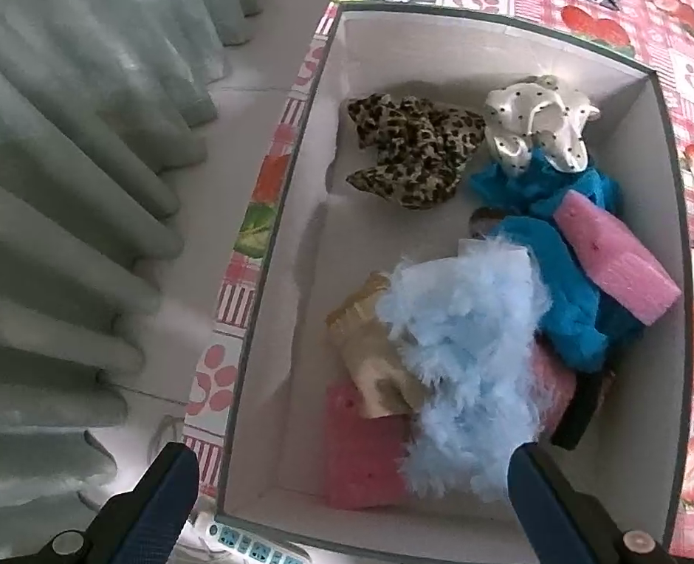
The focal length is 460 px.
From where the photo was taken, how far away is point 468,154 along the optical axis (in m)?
0.277

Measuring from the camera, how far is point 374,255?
0.289 m

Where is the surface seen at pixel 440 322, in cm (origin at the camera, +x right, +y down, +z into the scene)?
(3.9, 1.7, 18.6)

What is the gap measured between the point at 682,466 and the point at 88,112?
783 mm

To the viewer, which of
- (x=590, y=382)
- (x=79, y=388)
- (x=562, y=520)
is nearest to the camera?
(x=562, y=520)

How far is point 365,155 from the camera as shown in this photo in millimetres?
306

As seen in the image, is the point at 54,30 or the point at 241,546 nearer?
the point at 54,30

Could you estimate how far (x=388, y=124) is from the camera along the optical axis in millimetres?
265

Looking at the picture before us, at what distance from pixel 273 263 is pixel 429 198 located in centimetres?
10.7

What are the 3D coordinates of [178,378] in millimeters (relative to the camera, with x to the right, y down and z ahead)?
(-335, 185, 841)

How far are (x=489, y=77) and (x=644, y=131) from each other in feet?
0.356

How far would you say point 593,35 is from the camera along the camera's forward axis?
342 millimetres

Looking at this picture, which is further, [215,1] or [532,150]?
[215,1]

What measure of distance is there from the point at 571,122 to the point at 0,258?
2.072 feet

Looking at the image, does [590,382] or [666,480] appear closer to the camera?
[666,480]

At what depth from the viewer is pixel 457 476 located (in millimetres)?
201

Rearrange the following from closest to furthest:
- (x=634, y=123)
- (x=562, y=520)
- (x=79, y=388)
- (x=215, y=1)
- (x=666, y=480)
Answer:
(x=562, y=520)
(x=666, y=480)
(x=634, y=123)
(x=79, y=388)
(x=215, y=1)

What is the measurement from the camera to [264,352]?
0.669 ft

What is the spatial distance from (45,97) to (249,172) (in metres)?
0.517

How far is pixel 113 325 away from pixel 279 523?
0.835 meters

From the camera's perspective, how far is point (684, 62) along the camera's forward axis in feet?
1.095

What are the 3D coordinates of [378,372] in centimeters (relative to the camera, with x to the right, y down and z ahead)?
(1.5, 4.4, 21.6)

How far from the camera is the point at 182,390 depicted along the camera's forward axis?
83.3 cm
